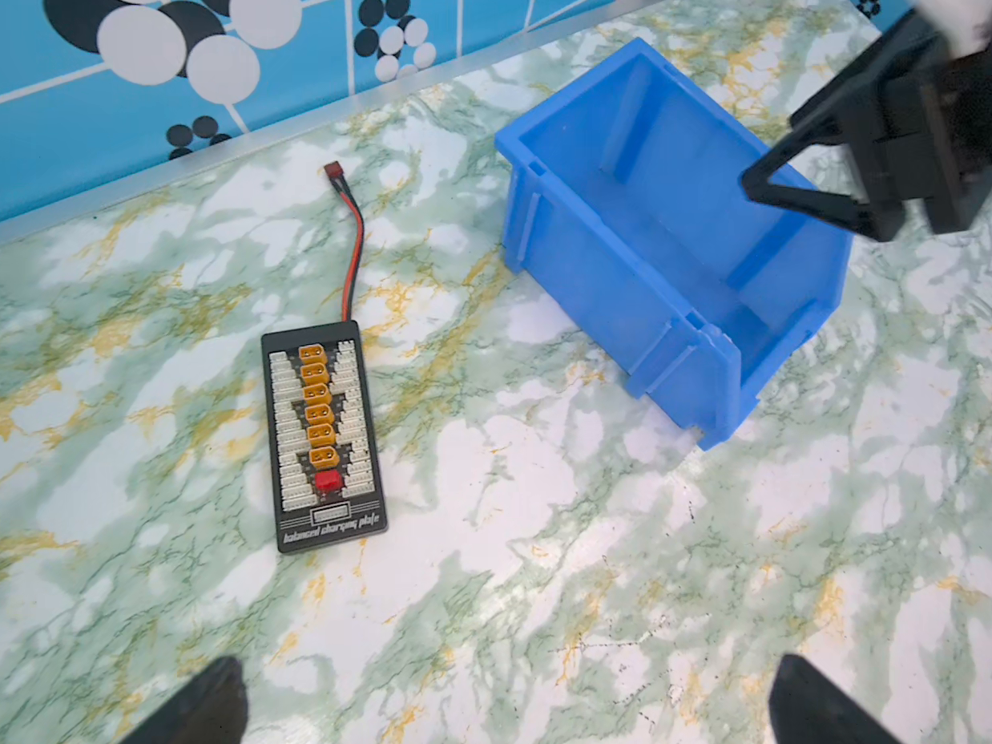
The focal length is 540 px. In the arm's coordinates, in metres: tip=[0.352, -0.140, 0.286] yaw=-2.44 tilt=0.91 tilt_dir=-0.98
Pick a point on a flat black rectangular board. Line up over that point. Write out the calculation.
Flat black rectangular board: pixel (324, 435)
Spot straight below the gripper: (434, 659)
Error right in the picture ≈ -0.080 m
Error up in the picture ≈ 0.127 m
Picture right, in the arm's axes = (cos(yaw), sin(yaw)) = (cos(-2.44), sin(-2.44)) = (-0.764, -0.645)
Picture up, in the arm's axes = (-sin(yaw), cos(yaw)) = (0.645, -0.764)
Move = error right × picture right + error up × picture up = -0.080 × (-0.764, -0.645) + 0.127 × (0.645, -0.764) = (0.143, -0.045) m
New position = tip + move = (0.352, -0.140) + (0.143, -0.045) = (0.495, -0.185) m
Distance to move = √(0.143² + (-0.045)²) = 0.150 m
Lined up already (within 0.02 m)? 0.150 ≥ 0.02, so no
